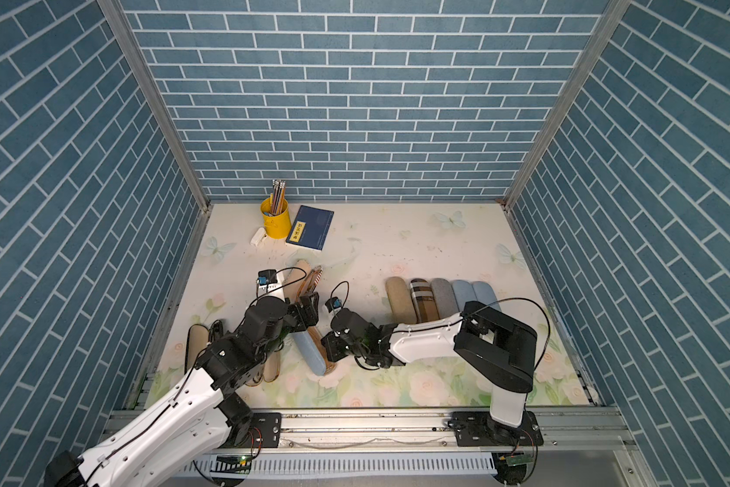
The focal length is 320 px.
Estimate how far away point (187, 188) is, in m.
1.159
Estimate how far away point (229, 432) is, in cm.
63.0
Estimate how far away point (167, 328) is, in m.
0.935
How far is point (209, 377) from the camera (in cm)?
51.3
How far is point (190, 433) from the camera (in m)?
0.579
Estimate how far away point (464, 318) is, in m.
0.530
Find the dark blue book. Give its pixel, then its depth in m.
(310, 226), 1.143 m
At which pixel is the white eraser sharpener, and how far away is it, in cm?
(259, 236), 108.5 cm
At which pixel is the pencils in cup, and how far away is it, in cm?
(278, 184), 104.3 cm
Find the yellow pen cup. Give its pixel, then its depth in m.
(276, 227), 1.064 m
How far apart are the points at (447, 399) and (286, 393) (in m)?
0.404
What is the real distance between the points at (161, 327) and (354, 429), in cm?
63.7
